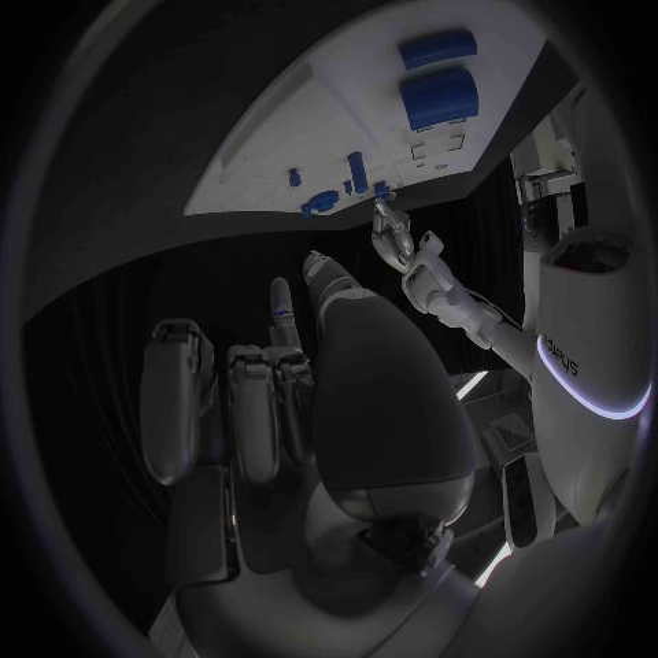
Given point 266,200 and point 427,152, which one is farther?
point 266,200

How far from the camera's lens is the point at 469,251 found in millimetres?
1085

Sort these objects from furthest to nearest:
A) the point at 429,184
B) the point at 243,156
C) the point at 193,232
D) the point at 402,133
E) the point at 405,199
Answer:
the point at 405,199
the point at 429,184
the point at 193,232
the point at 402,133
the point at 243,156

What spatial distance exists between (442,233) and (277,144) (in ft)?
4.479

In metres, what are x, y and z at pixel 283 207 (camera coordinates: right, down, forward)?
(-0.082, -0.190, 0.331)

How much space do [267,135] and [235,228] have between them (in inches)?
11.09

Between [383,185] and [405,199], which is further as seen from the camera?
[405,199]

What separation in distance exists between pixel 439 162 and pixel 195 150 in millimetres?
346

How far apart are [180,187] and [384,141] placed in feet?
0.806

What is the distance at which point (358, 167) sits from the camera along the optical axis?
0.180 meters

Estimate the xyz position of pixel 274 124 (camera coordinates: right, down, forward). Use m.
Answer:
(-0.038, -0.123, 0.104)

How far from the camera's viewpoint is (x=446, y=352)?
3.923ft

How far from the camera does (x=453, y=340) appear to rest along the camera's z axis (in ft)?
3.815

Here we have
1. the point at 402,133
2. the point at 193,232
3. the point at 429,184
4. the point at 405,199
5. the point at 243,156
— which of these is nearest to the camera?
the point at 243,156

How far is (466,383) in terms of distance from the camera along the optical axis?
152.9cm

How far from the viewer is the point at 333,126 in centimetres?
12.5

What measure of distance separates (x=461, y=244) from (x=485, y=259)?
9.29 inches

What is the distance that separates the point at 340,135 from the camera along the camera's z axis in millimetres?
139

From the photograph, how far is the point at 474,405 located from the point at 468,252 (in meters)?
1.735

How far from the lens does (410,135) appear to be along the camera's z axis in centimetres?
14.6

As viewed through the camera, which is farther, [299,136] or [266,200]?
[266,200]

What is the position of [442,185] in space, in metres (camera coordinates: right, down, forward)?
(0.328, -0.317, 0.397)

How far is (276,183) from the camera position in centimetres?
22.4
